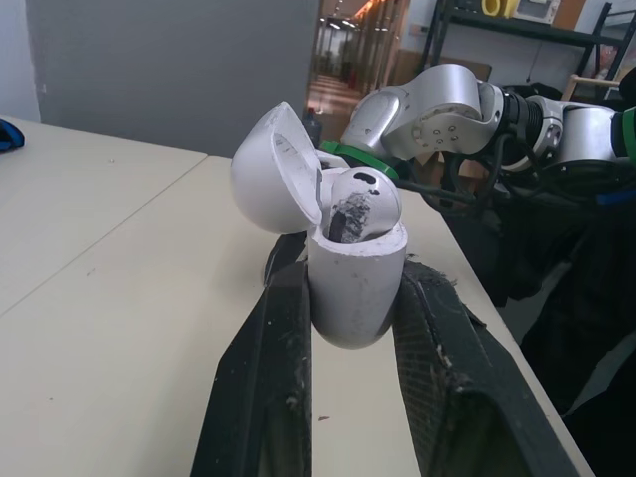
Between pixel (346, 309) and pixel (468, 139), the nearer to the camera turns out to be pixel (346, 309).
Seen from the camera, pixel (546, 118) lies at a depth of 30 cm.
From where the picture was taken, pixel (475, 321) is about 7 cm away.
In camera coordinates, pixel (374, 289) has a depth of 8 cm.
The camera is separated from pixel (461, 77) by 29 cm.
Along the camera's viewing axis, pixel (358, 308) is 8 cm out.
